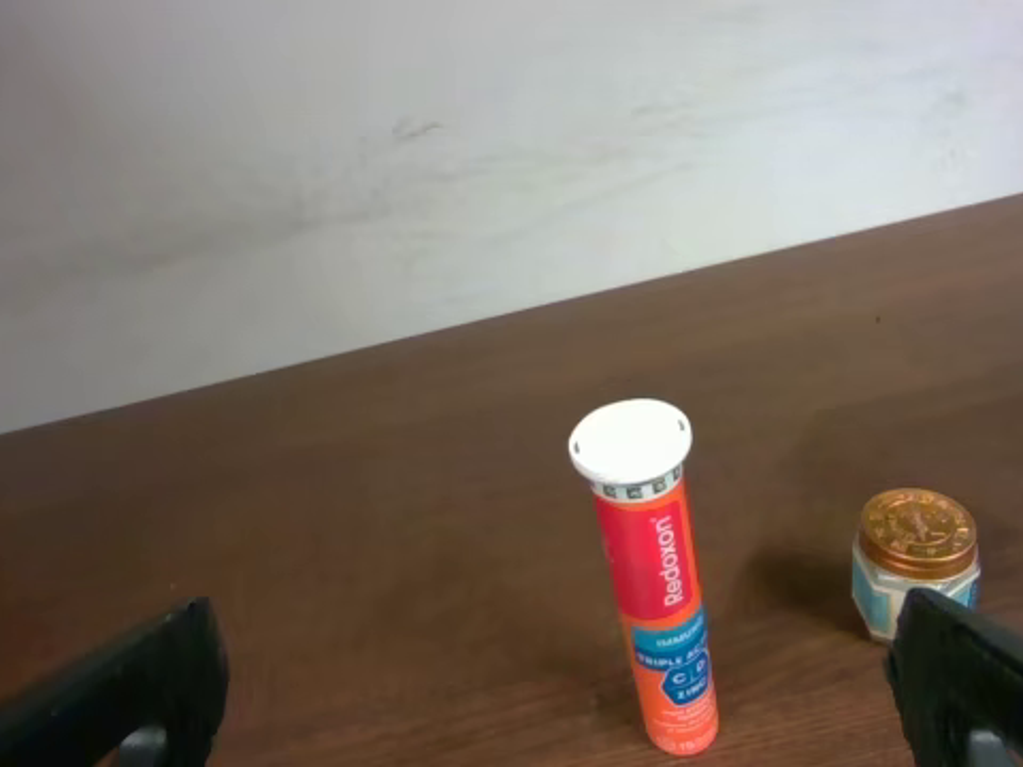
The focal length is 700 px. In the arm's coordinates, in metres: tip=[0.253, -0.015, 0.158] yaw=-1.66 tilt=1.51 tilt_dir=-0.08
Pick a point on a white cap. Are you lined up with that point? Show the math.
White cap: pixel (631, 439)
Going straight down, the gripper lands: below the image
Error right in the image ≈ 0.012 m
Error up in the image ≈ 0.085 m
Image right, in the arm's axes = (cos(yaw), sin(yaw)) = (cos(-1.66), sin(-1.66)) = (-0.089, -0.996)
Image up, in the arm's axes = (-sin(yaw), cos(yaw)) = (0.996, -0.089)
Move = error right · image right + error up · image up = 0.012 · (-0.089, -0.996) + 0.085 · (0.996, -0.089) = (0.084, -0.020) m
Target = tip + move = (0.253, -0.015) + (0.084, -0.020) = (0.337, -0.035) m
Distance to move = √(0.084² + (-0.020)²) = 0.086 m
Lined up (within 0.02 m)? 0.086 ≥ 0.02, so no
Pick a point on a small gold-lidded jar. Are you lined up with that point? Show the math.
Small gold-lidded jar: pixel (915, 550)
Going straight down, the gripper lands: below the image
Error right in the image ≈ 0.102 m
Error up in the image ≈ 0.115 m
Image right, in the arm's axes = (cos(yaw), sin(yaw)) = (cos(-1.66), sin(-1.66)) = (-0.089, -0.996)
Image up, in the arm's axes = (-sin(yaw), cos(yaw)) = (0.996, -0.089)
Move = error right · image right + error up · image up = 0.102 · (-0.089, -0.996) + 0.115 · (0.996, -0.089) = (0.105, -0.112) m
Target = tip + move = (0.253, -0.015) + (0.105, -0.112) = (0.358, -0.127) m
Distance to move = √(0.105² + (-0.112)²) = 0.154 m
Lined up (within 0.02 m)? 0.154 ≥ 0.02, so no
